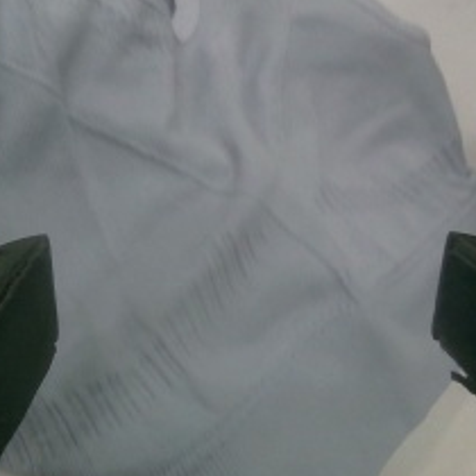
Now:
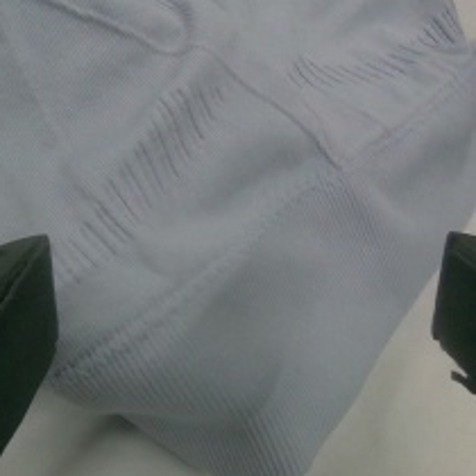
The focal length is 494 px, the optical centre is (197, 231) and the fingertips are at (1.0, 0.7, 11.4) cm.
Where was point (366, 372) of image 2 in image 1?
out of view
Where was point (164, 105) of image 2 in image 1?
[214, 246]
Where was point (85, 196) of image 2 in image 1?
[144, 328]
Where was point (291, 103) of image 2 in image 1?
[320, 242]
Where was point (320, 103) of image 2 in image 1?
[343, 236]
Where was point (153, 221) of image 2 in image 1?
[202, 353]
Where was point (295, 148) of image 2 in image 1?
[321, 284]
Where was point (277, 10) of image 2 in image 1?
[308, 131]
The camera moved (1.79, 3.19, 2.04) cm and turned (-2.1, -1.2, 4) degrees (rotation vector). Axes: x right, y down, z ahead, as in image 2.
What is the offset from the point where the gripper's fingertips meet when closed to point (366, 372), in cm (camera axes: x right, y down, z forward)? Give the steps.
Same point in image 1: out of view, so can't triangulate
Estimated depth: about 14.6 cm
Right of the camera = (x - centre x) * depth / focal length = (366 - 197) * 14.6 / 494 = 5.0 cm
Down from the camera = (y - centre y) * depth / focal length = (372 - 231) * 14.6 / 494 = 4.2 cm
Offset = (right, down, depth) - fingertips = (5.0, 4.2, 14.6) - (1.0, 0.7, 11.4) = (4.0, 3.5, 3.2) cm
Is that point where the fingertips would close? no
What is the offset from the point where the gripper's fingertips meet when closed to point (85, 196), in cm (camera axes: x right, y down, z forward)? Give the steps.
Same point in image 1: (144, 328)
Lens distortion: small
Without the rotation = (144, 328) rotated by (2.1, 1.2, -4) degrees = (161, 312)
Parallax in y = 312 - 196 = 116 px
Pixels from centre = 312 - 231 = 81 px
Depth = (focal length * move down - pixels from centre * move ahead) / parallax = (494 * 3.19 - 81 * 2.04) / 116 = (1575.86 - 165.24) / 116 = 1410.62 / 116 = 12.2 cm
Right of the camera = (x - centre x) * depth / focal length = (85 - 197) * 12.2 / 494 = -2.8 cm
Down from the camera = (y - centre y) * depth / focal length = (196 - 231) * 12.2 / 494 = -0.9 cm
Offset = (right, down, depth) - fingertips = (-2.8, -0.9, 12.2) - (1.0, 0.7, 11.4) = (-3.8, -1.6, 0.8) cm
Is that point where the fingertips would close? maybe
